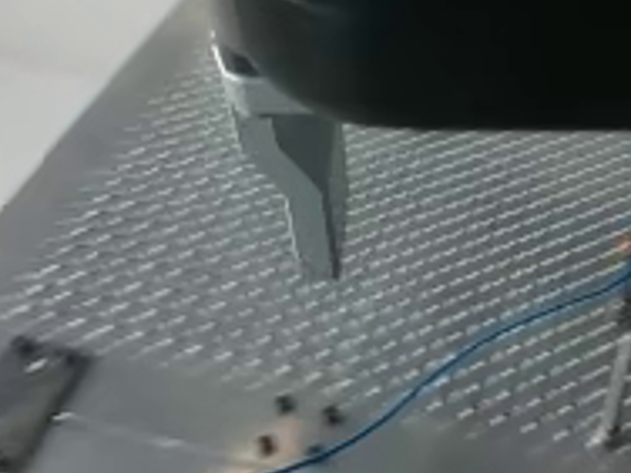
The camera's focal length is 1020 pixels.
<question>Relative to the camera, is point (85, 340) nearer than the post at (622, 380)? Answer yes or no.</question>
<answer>no</answer>
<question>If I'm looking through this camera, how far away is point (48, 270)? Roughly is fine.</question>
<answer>about 0.73 meters</answer>
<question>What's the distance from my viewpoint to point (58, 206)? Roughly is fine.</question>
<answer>about 0.78 meters</answer>
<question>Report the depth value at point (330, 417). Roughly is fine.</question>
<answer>about 0.63 meters</answer>
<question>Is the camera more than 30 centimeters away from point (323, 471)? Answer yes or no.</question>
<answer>yes</answer>
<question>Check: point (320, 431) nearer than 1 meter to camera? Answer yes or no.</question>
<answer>yes</answer>
